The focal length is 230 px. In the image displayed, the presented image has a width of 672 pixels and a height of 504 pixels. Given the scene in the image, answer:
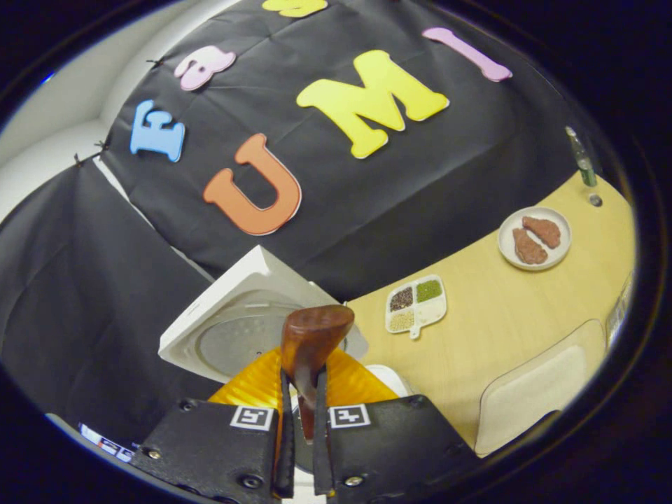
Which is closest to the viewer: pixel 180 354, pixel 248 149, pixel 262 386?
pixel 262 386

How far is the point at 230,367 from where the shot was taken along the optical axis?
0.734 ft

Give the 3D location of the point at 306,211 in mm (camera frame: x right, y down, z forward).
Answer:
(-86, -136, 652)

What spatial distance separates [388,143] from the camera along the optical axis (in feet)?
1.753

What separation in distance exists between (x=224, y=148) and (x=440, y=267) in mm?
752

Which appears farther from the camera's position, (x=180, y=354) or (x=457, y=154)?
(x=457, y=154)

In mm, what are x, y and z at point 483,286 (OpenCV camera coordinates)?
(344, 85, 431)

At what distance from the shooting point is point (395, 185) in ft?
1.915

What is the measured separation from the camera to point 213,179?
60.9 centimetres

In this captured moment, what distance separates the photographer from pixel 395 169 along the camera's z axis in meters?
0.563

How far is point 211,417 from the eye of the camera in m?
0.050

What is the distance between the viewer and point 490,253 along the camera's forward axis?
48.2 centimetres

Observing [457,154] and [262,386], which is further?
[457,154]

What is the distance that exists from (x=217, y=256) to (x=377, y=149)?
0.657 meters

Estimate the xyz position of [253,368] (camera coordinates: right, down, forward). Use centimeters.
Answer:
(-4.3, 7.4, 10.3)

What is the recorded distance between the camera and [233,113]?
507 mm

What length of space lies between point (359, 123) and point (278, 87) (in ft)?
0.885

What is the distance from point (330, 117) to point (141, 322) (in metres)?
1.067

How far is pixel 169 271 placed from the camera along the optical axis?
608 millimetres

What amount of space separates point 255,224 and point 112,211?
0.586m

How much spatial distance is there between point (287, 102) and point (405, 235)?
561 mm

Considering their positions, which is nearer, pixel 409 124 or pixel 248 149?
pixel 409 124

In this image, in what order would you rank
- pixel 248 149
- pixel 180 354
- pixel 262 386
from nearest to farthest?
pixel 262 386, pixel 180 354, pixel 248 149
